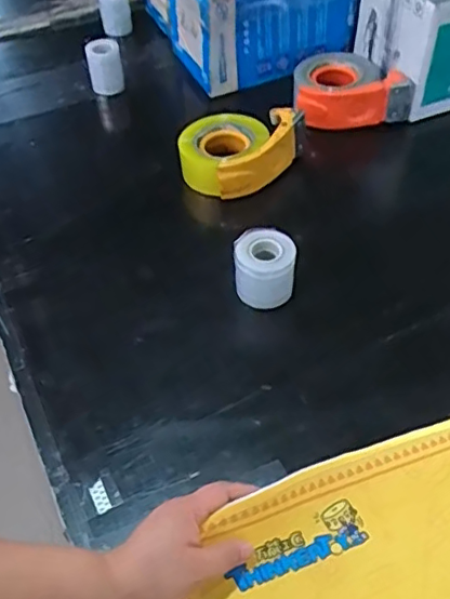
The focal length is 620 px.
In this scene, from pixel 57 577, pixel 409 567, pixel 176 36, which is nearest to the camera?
pixel 57 577

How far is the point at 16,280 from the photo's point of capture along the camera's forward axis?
0.773 metres

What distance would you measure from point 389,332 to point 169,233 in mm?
305

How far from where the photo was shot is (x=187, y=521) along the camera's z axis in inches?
17.76

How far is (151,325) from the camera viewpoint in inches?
28.53

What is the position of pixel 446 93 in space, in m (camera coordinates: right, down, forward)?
(0.325, -0.298, 0.956)

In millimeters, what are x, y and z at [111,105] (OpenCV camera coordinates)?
(-183, -309, 1050)

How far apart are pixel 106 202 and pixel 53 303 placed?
20.7 cm

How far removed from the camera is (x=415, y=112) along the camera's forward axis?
96.1cm

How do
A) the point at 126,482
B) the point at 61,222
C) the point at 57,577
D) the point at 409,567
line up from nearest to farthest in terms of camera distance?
the point at 57,577 → the point at 409,567 → the point at 126,482 → the point at 61,222

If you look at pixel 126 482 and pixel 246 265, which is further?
pixel 246 265

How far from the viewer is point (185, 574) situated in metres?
0.439

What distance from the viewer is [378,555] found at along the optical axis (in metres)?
0.498

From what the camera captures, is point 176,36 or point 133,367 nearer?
point 133,367

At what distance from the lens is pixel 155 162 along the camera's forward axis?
0.950 m

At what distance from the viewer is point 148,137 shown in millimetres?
1017

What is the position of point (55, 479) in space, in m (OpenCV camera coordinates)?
(-0.165, 0.176, 0.586)

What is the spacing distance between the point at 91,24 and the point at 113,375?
0.779m

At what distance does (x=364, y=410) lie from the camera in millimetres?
631

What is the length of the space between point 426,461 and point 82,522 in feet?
1.056

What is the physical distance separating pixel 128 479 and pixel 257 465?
5.04 inches

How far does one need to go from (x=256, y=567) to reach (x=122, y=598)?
11.6cm

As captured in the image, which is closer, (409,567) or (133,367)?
(409,567)
